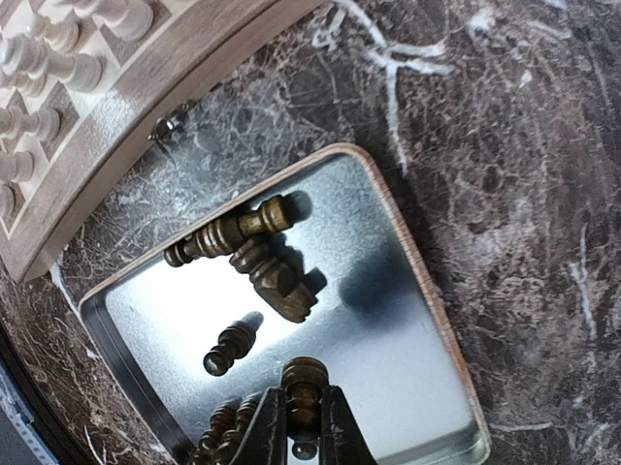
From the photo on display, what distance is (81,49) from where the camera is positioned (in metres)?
0.115

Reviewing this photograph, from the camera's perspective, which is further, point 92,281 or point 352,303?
point 92,281

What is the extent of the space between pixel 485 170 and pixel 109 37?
0.170 metres

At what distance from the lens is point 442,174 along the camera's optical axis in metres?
0.121

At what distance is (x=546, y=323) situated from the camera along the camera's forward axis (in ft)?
0.397

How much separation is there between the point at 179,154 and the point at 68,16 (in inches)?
3.96

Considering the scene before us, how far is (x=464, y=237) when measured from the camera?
12.4cm

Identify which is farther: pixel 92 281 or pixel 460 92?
pixel 92 281

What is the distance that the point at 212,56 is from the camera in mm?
111

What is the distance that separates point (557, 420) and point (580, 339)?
0.052 metres

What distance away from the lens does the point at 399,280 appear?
0.130m

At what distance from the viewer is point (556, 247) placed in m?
0.116

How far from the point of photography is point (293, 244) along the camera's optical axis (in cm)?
13.5

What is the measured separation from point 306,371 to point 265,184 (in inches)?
2.59

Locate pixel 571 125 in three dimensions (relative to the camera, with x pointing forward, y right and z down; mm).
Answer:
(106, 117, -47)

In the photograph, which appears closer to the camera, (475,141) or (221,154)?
(475,141)

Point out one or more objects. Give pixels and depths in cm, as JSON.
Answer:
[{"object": "tray", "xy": [427, 281], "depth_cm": 11.7}]

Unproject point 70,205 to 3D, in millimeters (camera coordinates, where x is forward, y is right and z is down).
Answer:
(133, -111, -13)
